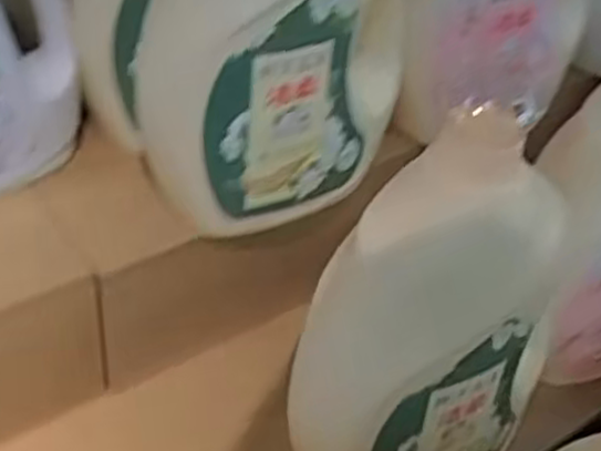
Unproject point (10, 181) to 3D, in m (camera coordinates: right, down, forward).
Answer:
(-0.241, -0.037, 0.708)

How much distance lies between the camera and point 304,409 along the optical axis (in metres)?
0.576

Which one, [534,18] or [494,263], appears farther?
[534,18]

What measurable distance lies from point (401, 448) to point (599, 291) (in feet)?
0.782

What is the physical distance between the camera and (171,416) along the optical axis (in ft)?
2.679

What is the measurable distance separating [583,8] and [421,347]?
45.9cm

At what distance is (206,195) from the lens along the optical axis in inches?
28.09

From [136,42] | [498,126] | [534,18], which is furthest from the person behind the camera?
[534,18]

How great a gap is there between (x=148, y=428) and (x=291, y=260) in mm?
203

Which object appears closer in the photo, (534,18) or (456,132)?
(456,132)

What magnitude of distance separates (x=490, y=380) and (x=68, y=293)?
31.7 cm

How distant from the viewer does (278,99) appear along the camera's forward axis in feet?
2.106

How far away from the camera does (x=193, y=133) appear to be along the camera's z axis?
723 mm

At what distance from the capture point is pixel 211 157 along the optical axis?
0.645 meters

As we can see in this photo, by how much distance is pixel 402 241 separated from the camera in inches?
21.45

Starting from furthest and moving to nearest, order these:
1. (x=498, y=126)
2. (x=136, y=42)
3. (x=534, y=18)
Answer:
(x=534, y=18), (x=136, y=42), (x=498, y=126)

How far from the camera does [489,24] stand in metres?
0.772

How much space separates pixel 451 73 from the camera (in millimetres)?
779

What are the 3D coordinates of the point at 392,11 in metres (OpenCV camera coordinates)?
(0.073, -0.170, 0.680)

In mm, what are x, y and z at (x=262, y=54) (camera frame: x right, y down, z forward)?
(-27, -121, 608)

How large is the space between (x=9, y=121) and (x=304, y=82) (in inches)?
9.80

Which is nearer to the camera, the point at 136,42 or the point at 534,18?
the point at 136,42

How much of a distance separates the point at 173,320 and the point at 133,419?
0.347ft
